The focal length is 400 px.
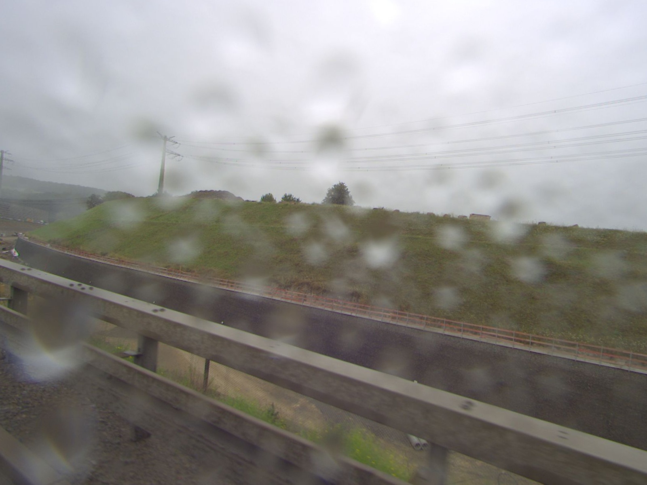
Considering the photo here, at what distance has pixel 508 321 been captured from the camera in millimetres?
38808

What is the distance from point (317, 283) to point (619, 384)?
34.4 metres

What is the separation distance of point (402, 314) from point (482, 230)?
894 inches

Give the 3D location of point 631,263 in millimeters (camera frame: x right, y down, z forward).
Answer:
(32802, 2149, 41213)

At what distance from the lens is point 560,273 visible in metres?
42.6

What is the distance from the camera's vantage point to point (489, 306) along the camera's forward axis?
135ft

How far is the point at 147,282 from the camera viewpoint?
73270 millimetres

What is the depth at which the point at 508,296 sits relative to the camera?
138ft

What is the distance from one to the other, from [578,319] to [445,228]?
88.3 ft

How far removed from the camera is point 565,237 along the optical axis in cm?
5146

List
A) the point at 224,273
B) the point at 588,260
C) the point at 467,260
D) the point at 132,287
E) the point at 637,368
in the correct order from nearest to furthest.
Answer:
1. the point at 637,368
2. the point at 588,260
3. the point at 467,260
4. the point at 224,273
5. the point at 132,287

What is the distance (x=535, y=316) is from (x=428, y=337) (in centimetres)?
1075

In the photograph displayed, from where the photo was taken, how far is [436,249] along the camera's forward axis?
53693mm

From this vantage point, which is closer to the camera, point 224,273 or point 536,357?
point 536,357

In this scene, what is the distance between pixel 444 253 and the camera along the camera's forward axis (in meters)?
52.4

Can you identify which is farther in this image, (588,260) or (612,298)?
(588,260)

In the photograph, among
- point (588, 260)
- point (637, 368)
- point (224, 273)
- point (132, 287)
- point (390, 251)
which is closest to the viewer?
point (637, 368)

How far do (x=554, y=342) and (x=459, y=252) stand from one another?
60.3 feet

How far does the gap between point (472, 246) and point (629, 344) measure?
859 inches

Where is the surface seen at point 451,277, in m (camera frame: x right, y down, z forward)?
(15.54, 4.01, 47.58)

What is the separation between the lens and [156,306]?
6942 cm

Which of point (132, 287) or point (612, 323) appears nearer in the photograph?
point (612, 323)

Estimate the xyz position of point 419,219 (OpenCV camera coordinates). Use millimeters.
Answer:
(16171, -3673, 66243)
